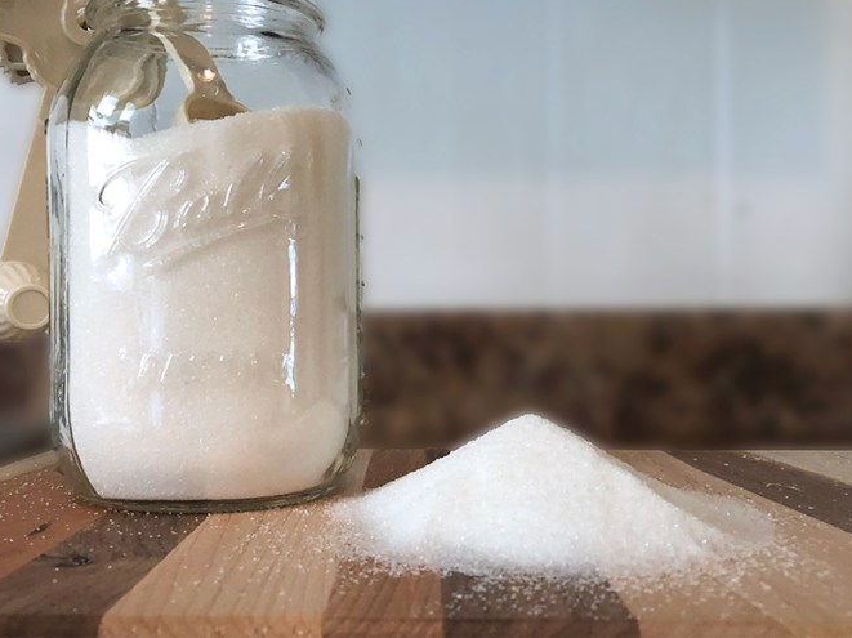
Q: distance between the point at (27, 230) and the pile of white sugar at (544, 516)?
0.219m

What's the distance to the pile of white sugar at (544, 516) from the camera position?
0.351m

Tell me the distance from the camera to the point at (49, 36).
0.457m

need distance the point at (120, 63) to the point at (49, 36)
0.053m

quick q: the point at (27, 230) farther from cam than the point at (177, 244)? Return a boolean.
True

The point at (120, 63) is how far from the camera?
0.418m

